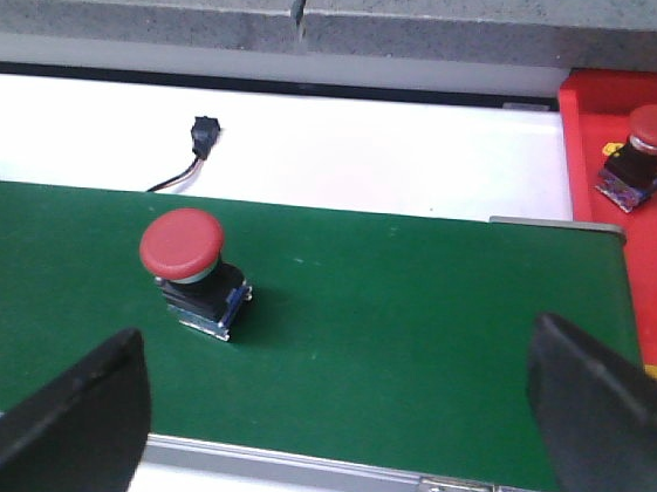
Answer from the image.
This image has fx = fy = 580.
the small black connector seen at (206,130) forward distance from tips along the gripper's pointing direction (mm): 382
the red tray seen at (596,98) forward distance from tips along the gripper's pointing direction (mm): 381
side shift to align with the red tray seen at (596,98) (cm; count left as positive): -21.1
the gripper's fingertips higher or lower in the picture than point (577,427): higher
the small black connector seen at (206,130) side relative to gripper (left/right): left
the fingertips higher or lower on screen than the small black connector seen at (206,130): lower
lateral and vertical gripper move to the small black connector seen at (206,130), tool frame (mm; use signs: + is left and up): [111, -39]
